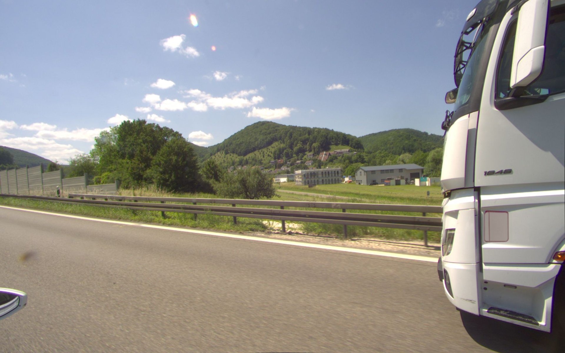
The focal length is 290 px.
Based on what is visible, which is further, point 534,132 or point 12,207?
point 12,207

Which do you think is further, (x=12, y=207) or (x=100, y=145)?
(x=100, y=145)

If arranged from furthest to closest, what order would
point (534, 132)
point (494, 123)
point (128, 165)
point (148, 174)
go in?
point (128, 165), point (148, 174), point (494, 123), point (534, 132)

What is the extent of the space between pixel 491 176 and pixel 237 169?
47.7m

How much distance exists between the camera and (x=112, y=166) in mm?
66881

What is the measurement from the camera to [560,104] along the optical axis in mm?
2398

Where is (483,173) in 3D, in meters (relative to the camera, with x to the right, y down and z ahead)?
(1.86, -0.07, 2.67)

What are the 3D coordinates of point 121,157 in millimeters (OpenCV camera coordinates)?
(-36997, -5310, 66267)

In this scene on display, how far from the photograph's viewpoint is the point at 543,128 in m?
2.45

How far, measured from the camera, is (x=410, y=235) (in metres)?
7.96

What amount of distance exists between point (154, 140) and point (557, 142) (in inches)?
2790

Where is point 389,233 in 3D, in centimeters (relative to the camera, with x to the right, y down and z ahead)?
(301, 140, 814)

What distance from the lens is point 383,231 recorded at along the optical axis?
8.18 meters

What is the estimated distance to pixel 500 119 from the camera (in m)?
2.64

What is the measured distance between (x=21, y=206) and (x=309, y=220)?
68.2ft

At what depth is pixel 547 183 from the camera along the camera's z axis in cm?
243

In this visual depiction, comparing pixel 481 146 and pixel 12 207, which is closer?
pixel 481 146

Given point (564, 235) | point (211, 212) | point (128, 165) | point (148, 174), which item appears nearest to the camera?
point (564, 235)

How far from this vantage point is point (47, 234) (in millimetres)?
8812

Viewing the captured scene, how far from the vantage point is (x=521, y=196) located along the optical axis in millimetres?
2536

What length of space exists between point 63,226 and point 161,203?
3838 mm

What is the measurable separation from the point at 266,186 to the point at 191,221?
3796 cm

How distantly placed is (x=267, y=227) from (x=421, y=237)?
4616 millimetres
